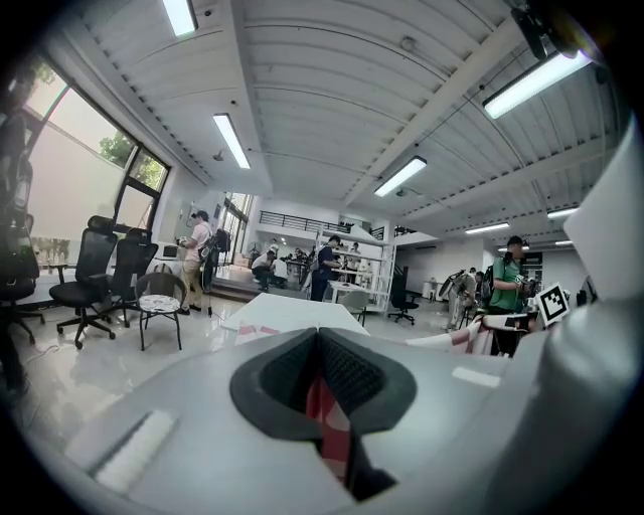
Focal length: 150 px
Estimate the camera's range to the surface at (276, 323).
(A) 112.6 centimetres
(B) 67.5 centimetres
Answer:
B
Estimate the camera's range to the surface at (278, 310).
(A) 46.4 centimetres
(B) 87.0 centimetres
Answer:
B
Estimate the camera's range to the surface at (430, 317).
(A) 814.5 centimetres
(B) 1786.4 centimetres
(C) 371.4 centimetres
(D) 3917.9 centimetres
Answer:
C
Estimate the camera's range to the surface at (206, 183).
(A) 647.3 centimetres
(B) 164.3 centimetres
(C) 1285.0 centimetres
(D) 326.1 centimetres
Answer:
D
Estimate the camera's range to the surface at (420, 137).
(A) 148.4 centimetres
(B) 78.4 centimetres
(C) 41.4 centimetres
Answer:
A
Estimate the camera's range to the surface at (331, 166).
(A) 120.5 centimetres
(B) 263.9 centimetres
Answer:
B
